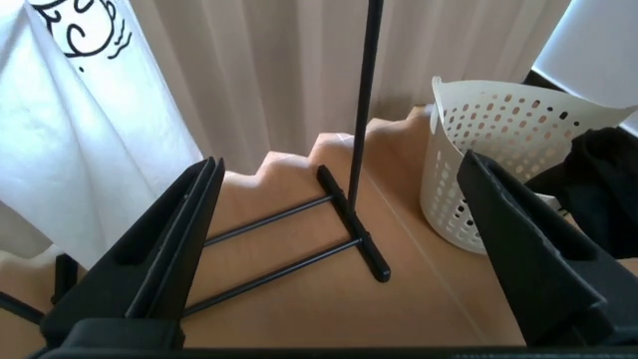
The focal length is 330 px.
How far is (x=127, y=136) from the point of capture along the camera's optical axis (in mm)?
480

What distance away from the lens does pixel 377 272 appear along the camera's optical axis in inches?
33.03

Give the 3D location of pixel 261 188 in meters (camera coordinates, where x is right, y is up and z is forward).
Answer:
(-0.169, -0.030, 1.048)

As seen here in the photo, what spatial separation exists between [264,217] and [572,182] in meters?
0.741

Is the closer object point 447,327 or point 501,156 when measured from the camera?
point 447,327

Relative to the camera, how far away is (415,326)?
76.7cm

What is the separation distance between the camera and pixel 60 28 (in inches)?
13.92

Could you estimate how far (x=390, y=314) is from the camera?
2.582 feet

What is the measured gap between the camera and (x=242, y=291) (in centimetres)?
81.6

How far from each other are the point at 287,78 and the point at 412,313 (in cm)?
67.5

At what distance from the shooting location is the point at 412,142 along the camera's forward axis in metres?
1.176

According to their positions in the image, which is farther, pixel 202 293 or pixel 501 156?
pixel 501 156

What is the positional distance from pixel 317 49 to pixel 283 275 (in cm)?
60.3

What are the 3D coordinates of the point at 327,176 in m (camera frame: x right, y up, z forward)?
(0.040, 0.012, 1.032)

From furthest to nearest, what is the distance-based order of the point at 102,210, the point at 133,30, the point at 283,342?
the point at 283,342 → the point at 133,30 → the point at 102,210

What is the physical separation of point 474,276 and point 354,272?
310 millimetres

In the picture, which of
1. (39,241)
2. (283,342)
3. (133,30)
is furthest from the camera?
(39,241)

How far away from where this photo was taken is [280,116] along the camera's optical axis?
0.972 meters

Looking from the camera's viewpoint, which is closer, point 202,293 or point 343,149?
point 202,293

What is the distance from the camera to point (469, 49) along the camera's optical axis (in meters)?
1.083

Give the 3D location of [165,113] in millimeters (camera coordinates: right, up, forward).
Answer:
(-232, 104, 512)

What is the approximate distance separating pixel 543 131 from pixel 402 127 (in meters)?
0.464

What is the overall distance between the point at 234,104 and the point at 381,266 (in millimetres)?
551
